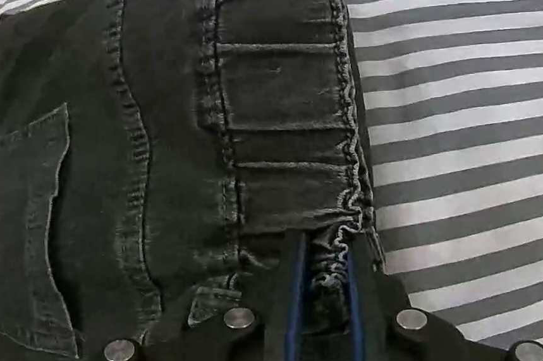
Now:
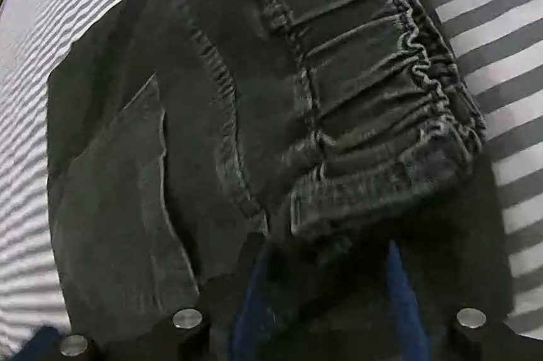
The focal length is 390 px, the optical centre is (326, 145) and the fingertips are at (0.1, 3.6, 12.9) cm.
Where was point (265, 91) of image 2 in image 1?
[185, 181]
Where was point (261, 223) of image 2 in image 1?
[153, 300]
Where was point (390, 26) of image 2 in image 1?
[333, 176]
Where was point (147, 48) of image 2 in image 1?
[67, 71]
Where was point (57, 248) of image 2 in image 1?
out of view
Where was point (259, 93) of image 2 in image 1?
[177, 179]
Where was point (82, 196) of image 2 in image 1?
out of view
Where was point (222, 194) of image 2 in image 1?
[117, 265]
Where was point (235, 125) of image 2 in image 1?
[143, 200]
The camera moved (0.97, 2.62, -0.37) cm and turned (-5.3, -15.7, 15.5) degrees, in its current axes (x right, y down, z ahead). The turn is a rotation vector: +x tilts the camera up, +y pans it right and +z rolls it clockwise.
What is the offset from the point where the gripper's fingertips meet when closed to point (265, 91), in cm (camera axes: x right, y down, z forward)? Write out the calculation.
Match in image 1: (185, 181)
Lens distortion: small
With the camera's turn undone = (185, 181) rotated by (5.3, 15.7, -15.5) degrees = (306, 164)
Parallax in y = 164 − 91 = 73 px
Pixels from centre = 164 − 145 = 19 px
Depth = (focal length × move down − pixels from centre × move ahead) / parallax = (390 × 2.62 − 19 × (-0.37)) / 73 = (1021.8 − (-7.03)) / 73 = 1028.83 / 73 = 14.1 cm
Right of the camera = (x − centre x) × depth / focal length = (265 − 326) × 14.1 / 390 = -2.2 cm
Down from the camera = (y − centre y) × depth / focal length = (91 − 145) × 14.1 / 390 = -2.0 cm
From the fingertips = (right, down, depth) − fingertips = (-2.2, -2.0, 14.1) − (0.1, 3.6, 12.9) = (-2.3, -5.6, 1.2) cm
If I closed now, would that point be between the fingertips? no
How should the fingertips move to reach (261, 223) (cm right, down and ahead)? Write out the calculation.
Match in image 1: (153, 300)
Lens distortion: too large to triangulate
Depth ≈ 13.5 cm
Right of the camera = (x − centre x) × depth / focal length = (261 − 326) × 13.5 / 390 = -2.2 cm
Down from the camera = (y − centre y) × depth / focal length = (223 − 145) × 13.5 / 390 = 2.7 cm
From the fingertips = (right, down, depth) − fingertips = (-2.2, 2.7, 13.5) − (0.1, 3.6, 12.9) = (-2.3, -0.9, 0.6) cm
If I closed now, would that point be between the fingertips? maybe
